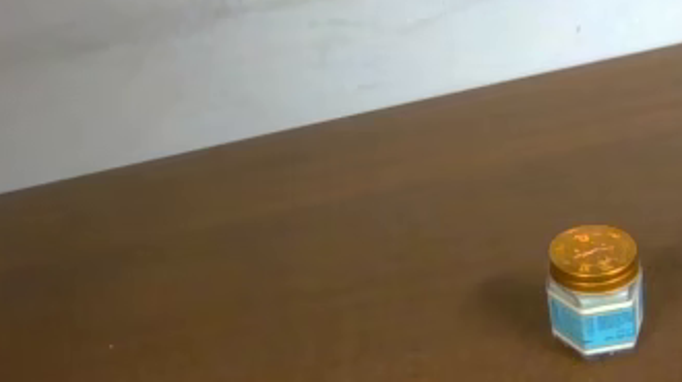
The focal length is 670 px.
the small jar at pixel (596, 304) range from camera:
12 inches
